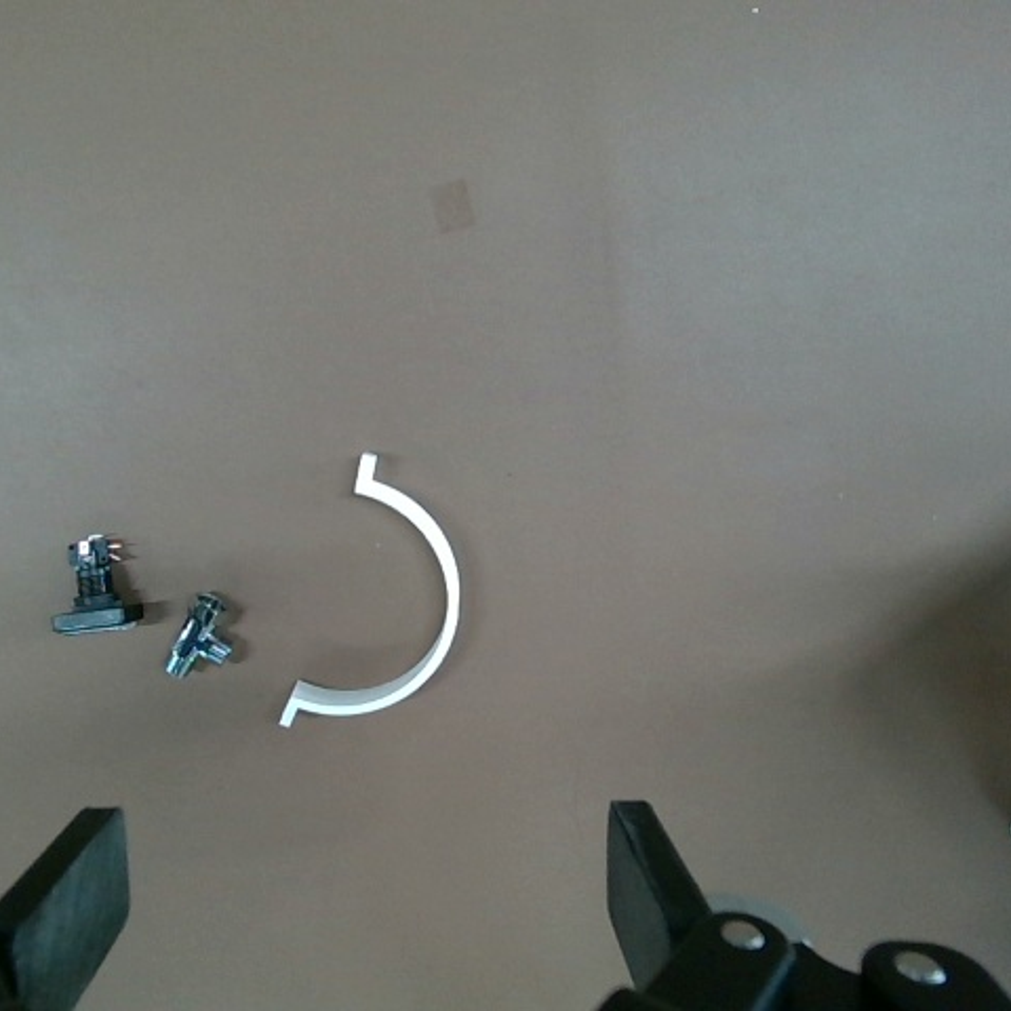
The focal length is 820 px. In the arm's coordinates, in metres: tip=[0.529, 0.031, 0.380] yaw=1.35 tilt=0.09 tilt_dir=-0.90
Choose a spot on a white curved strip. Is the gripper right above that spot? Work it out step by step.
White curved strip: pixel (321, 700)
Spot straight below the gripper: (442, 514)
Error right in the picture ≈ -0.085 m
Error up in the picture ≈ -0.126 m
Picture right, in the arm's axes = (cos(yaw), sin(yaw)) = (cos(1.35), sin(1.35)) = (0.219, 0.976)
Picture up, in the arm's axes = (-sin(yaw), cos(yaw)) = (-0.976, 0.219)
Move = error right × picture right + error up × picture up = -0.085 × (0.219, 0.976) + (-0.126) × (-0.976, 0.219) = (0.104, -0.111) m
Goal = tip + move = (0.529, 0.031) + (0.104, -0.111) = (0.633, -0.080) m
Distance to move = √(0.104² + (-0.111)²) = 0.152 m
Lined up (within 0.02 m)? 0.152 ≥ 0.02, so no
